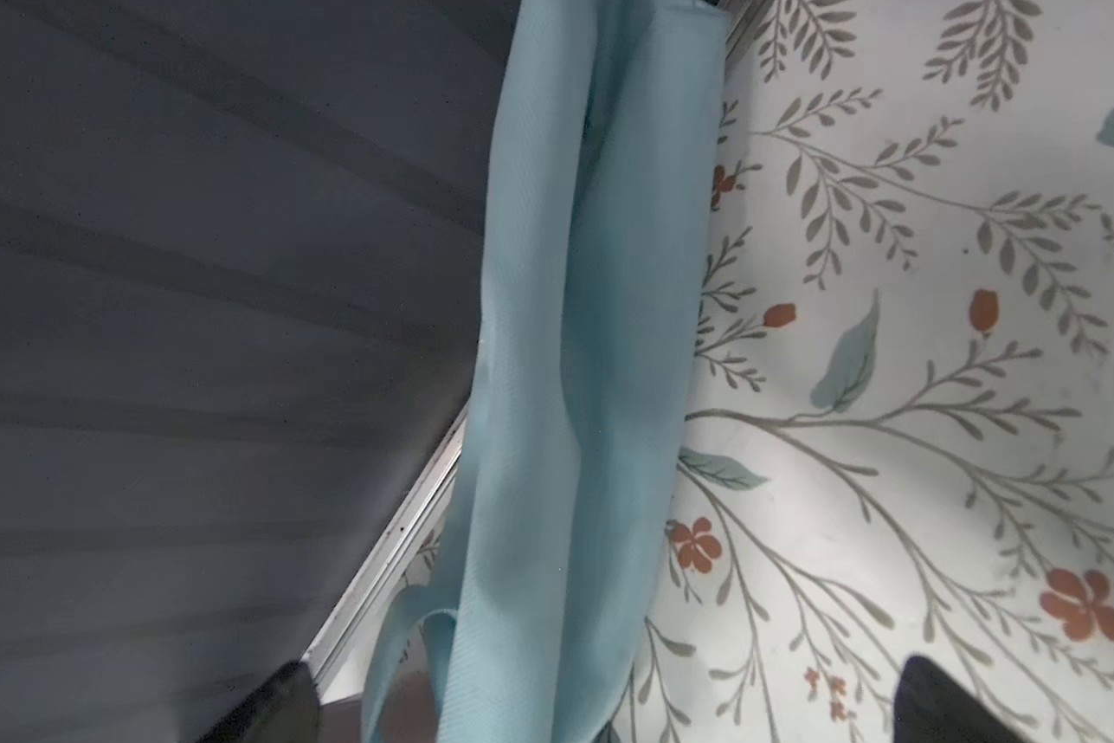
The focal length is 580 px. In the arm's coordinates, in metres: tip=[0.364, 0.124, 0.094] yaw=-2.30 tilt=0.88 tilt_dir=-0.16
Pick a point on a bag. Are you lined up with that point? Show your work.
Bag: pixel (621, 90)
Spot straight below the gripper: (756, 618)
Error right in the image: about -0.019 m
Error up in the image: about 0.143 m
Image right, in the arm's axes = (cos(yaw), sin(yaw)) = (cos(-2.30), sin(-2.30)) = (-0.666, -0.746)
Image up, in the arm's axes = (-sin(yaw), cos(yaw)) = (0.746, -0.666)
Move = error right * image right + error up * image up = -0.019 * (-0.666, -0.746) + 0.143 * (0.746, -0.666) = (0.119, -0.081) m
Target = tip + move = (0.364, 0.124) + (0.119, -0.081) = (0.483, 0.043) m
Distance to move = sqrt(0.119^2 + (-0.081)^2) = 0.144 m
Lined up (within 0.02 m)? 0.144 >= 0.02, so no
